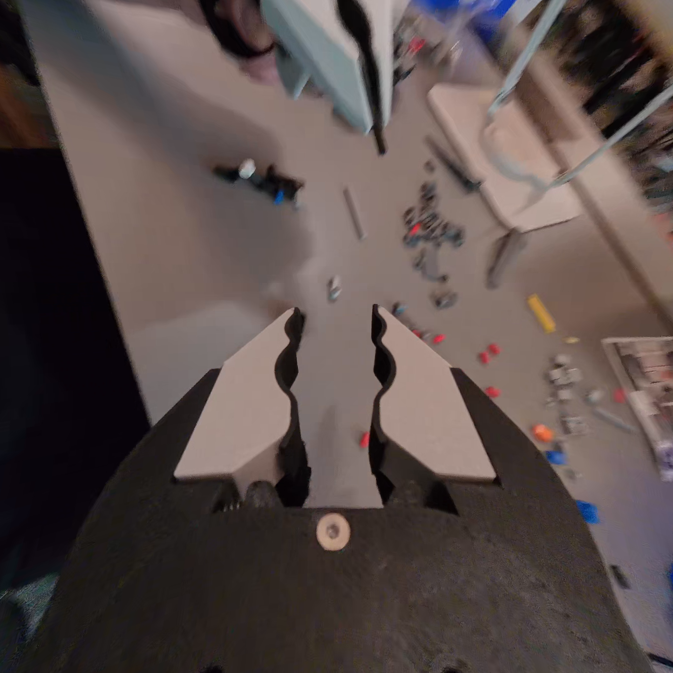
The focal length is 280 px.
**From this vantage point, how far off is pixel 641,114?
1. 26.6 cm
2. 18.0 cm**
1

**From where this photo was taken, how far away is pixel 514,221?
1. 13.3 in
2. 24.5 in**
1

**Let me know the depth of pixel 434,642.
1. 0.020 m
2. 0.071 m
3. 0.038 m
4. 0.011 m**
3

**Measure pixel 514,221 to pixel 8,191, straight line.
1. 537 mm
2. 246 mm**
1

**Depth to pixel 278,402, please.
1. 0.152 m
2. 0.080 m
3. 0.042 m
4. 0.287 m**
2

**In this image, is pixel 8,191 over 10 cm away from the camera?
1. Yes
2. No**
1

